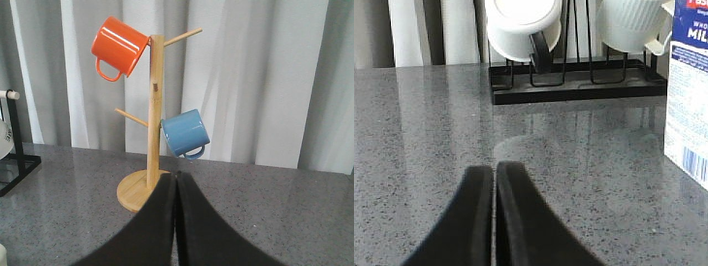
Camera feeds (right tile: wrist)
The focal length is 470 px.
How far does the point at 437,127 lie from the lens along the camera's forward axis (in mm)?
522

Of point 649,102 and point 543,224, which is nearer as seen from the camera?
point 543,224

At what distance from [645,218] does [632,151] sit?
110 mm

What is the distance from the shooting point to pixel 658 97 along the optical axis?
1.928 ft

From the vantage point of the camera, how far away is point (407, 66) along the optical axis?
763 mm

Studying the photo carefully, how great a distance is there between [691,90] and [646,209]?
4.03 inches

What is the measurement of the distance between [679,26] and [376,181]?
11.40 inches

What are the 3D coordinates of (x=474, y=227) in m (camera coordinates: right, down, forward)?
(-0.010, 0.016, 0.085)

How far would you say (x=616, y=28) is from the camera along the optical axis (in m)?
0.566

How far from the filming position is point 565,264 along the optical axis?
0.243 ft

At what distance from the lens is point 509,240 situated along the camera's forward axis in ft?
0.276

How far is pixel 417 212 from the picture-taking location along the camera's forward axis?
37.0 cm

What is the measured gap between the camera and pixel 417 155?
461 mm

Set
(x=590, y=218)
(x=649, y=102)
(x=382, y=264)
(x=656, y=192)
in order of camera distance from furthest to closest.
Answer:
1. (x=649, y=102)
2. (x=656, y=192)
3. (x=590, y=218)
4. (x=382, y=264)

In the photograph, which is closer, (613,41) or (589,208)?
(589,208)

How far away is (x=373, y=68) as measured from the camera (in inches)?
29.78

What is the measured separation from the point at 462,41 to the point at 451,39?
0.69 inches

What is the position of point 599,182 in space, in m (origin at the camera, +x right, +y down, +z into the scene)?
(0.056, 0.040, 0.404)

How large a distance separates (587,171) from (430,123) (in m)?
0.203

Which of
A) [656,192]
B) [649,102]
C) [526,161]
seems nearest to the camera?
[656,192]

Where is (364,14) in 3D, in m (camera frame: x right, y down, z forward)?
(-0.266, -0.188, 0.737)

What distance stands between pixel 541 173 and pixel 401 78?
361mm

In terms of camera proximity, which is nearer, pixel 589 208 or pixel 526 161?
pixel 589 208
